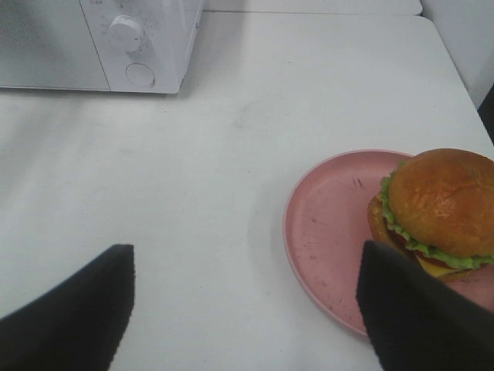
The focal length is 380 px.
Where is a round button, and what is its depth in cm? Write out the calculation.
Position in the image: (139, 75)
Edge pixels: (126, 75), (153, 75)
Span in pixels = 153 - 126 = 27 px
Physical span: about 3.5 cm
Distance = focal length * physical span / span in pixels = 380 * 3.5 / 27 = 49.3 cm
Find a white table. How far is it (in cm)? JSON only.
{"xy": [231, 154], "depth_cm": 47.4}
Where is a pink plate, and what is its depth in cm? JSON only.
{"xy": [324, 239], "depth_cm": 39.7}
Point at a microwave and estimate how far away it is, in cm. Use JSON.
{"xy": [99, 42], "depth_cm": 45.9}
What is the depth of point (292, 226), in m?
0.404
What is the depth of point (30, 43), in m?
0.468
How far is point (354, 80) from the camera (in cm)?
56.2
